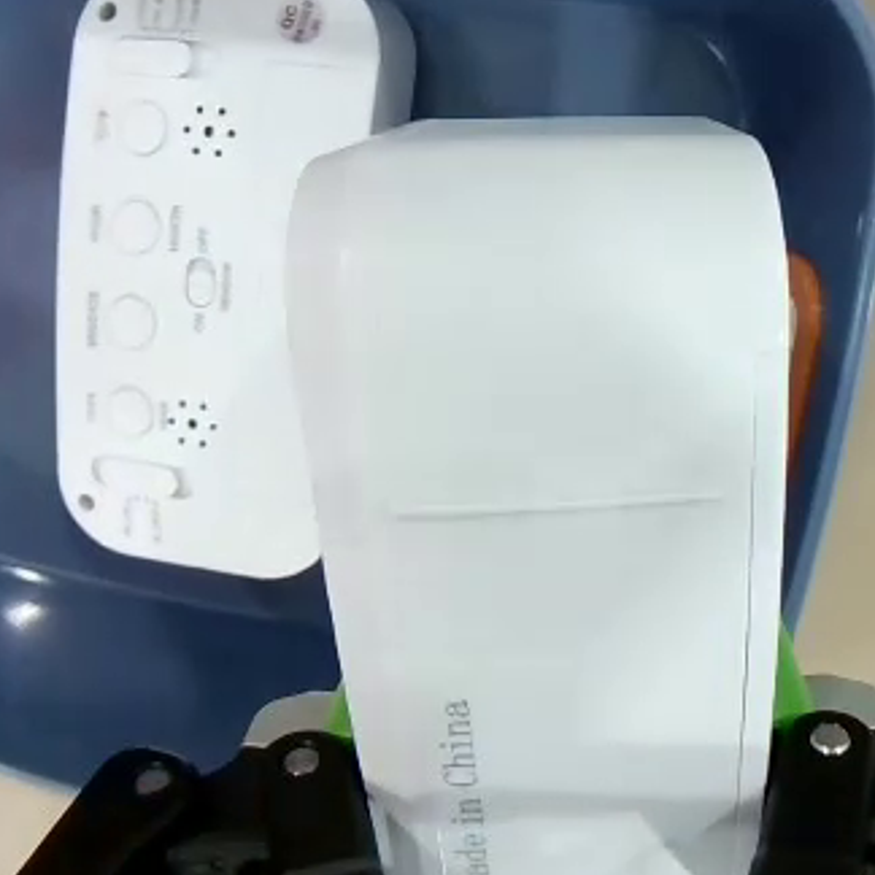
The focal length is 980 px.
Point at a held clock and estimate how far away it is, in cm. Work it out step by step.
Location: (541, 541)
Edge pixels: (324, 563), (786, 516)
Size in the image = √((786 − 324)² + (563 − 516)²) = 464 px
Physical size ≈ 4.5 cm
Distance = focal length × physical size / size in the image = 980 × 4.5 / 464 = 9.5 cm
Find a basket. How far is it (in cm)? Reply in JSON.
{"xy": [849, 109], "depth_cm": 16.7}
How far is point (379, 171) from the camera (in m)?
0.08
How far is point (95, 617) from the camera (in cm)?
25.6
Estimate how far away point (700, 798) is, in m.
0.10
